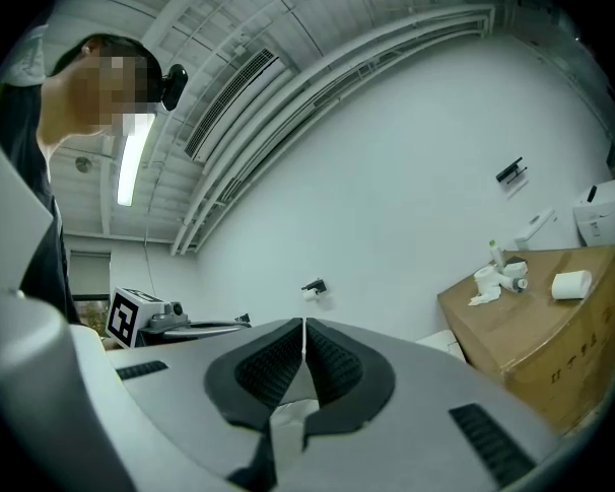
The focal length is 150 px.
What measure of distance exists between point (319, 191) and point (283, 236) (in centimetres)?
54.8

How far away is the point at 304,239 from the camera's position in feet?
4.420

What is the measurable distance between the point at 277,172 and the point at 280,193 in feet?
0.872

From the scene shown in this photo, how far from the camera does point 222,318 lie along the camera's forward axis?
203.6 centimetres

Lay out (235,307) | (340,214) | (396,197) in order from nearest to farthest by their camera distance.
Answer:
(396,197)
(340,214)
(235,307)

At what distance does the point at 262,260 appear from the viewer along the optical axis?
5.287 ft

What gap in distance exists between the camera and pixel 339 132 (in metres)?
1.210

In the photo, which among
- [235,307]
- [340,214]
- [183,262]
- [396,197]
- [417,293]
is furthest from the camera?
[183,262]

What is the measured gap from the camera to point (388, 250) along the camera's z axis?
99.4cm

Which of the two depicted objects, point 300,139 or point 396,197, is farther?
point 300,139

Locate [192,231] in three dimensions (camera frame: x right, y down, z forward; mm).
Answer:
(-1771, -212, 2006)

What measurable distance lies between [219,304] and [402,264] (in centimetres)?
242.2

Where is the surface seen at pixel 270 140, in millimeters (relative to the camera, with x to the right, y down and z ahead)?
(-395, -1139, 1419)

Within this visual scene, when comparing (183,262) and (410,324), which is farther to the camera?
(183,262)

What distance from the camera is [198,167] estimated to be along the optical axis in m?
1.538

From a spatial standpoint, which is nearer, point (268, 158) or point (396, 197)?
point (396, 197)

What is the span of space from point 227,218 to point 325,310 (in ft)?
5.909

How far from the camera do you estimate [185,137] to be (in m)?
1.142

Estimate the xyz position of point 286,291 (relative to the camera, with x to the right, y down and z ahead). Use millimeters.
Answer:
(-198, 439, 1425)

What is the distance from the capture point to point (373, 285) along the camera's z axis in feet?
3.381

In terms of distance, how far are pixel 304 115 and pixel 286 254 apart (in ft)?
4.787

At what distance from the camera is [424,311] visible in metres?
0.836

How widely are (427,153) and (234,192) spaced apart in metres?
2.108
